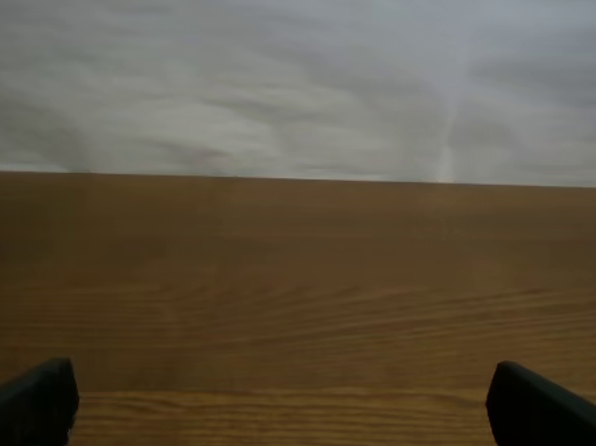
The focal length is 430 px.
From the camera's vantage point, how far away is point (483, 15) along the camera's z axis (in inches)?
22.03

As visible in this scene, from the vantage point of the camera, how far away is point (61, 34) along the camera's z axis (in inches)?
20.92

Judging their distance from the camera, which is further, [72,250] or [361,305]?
[72,250]

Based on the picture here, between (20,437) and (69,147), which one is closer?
(20,437)

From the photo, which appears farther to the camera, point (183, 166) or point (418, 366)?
point (183, 166)

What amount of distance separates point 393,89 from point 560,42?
0.737 feet

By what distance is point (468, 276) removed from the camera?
0.451 metres

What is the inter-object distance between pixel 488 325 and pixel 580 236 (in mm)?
254

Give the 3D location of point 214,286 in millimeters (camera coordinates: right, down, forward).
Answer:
(-80, 61, 405)

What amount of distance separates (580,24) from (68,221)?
0.694m

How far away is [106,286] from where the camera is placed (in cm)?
39.3

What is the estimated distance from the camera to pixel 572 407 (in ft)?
0.245

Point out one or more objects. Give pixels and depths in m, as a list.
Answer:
- pale wall (287, 70): 0.575 m

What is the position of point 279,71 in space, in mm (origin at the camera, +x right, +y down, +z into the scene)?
(-25, -202, 575)

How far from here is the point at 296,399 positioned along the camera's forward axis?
0.986ft

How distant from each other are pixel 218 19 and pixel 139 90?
0.143m

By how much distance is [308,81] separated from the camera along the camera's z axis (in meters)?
0.584

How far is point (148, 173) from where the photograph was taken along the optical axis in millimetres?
630
